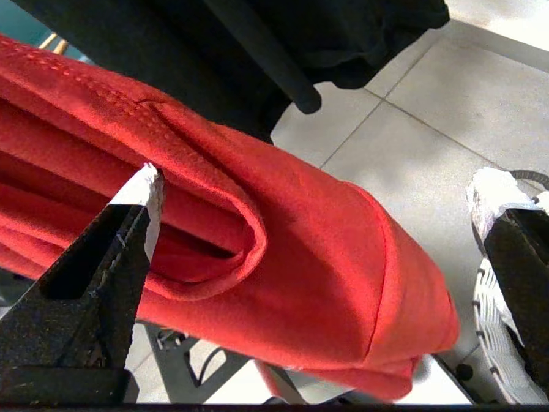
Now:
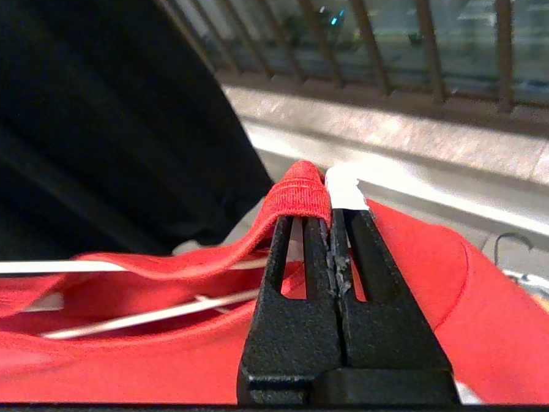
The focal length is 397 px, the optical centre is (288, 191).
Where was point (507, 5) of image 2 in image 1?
out of view
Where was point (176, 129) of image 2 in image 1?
out of view
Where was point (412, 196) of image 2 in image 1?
out of view
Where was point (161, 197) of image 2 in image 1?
[308, 10]
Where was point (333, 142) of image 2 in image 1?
out of view
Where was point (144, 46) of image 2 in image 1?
out of view
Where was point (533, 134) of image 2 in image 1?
out of view
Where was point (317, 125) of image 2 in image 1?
out of view
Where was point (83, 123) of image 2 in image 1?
out of view
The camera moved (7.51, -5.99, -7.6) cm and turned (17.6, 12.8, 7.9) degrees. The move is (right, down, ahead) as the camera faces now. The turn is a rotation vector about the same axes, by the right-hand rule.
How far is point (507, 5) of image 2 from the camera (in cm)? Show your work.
In image 1: out of view, so can't triangulate
Depth by eye ~ 61.5 cm
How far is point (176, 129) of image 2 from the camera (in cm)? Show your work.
In image 1: out of view, so can't triangulate
Depth by eye ~ 50.5 cm
